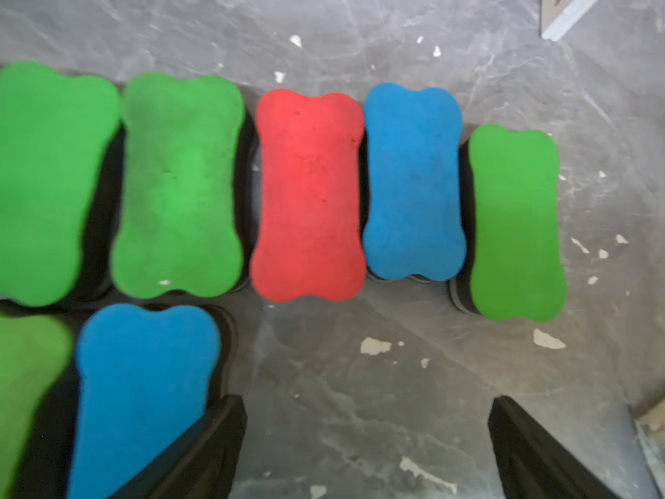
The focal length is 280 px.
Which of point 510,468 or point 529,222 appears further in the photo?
point 529,222

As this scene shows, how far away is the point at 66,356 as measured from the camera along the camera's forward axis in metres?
0.092

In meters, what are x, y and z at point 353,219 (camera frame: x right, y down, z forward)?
(0.008, -0.010, 0.098)

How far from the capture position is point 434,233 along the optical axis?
100mm

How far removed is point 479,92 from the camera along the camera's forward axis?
5.02 inches

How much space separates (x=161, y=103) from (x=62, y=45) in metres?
0.059

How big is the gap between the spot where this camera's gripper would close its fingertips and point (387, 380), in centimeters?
2.2

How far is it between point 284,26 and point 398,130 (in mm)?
71

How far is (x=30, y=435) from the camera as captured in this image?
0.292 ft

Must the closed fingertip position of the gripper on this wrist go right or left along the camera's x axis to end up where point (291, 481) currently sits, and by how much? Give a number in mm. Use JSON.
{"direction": "left", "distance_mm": 26}

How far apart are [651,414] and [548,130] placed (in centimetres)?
13.2

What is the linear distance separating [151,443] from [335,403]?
0.196 ft

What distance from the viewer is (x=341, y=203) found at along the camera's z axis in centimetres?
9.8

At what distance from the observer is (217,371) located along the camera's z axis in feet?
0.315

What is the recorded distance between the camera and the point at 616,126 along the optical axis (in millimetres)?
129

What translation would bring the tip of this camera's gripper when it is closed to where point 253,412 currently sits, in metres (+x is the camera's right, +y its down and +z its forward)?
(-0.041, 0.007, 0.016)

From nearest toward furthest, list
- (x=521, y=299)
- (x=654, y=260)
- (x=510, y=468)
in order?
(x=510, y=468) < (x=521, y=299) < (x=654, y=260)

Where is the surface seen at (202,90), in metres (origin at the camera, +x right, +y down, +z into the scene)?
(-0.044, -0.051, 0.102)

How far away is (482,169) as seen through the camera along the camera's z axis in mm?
103

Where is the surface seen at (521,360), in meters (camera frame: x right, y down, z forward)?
(0.084, 0.046, 0.116)

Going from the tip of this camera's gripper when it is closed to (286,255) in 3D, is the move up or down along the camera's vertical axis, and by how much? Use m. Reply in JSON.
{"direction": "up", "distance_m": 0.049}

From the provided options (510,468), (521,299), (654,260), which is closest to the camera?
(510,468)

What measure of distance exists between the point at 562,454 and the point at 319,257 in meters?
0.081

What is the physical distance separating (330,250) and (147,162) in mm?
65

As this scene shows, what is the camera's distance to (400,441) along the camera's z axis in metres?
0.111

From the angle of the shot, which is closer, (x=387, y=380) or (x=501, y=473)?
(x=501, y=473)

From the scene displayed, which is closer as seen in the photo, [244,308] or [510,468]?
[510,468]
